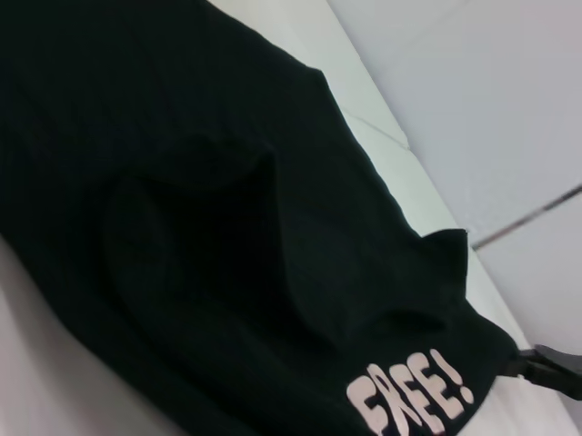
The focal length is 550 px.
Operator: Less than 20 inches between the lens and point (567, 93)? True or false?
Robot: false
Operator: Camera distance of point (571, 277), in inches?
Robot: Roughly 33.1 inches.
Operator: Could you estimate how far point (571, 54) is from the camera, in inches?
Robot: Looks like 33.6 inches.
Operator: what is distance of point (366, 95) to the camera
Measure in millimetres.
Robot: Looks like 902 millimetres.
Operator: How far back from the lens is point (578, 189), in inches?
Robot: Maybe 33.1 inches.
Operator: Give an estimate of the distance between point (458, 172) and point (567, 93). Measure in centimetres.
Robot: approx 19.6 centimetres
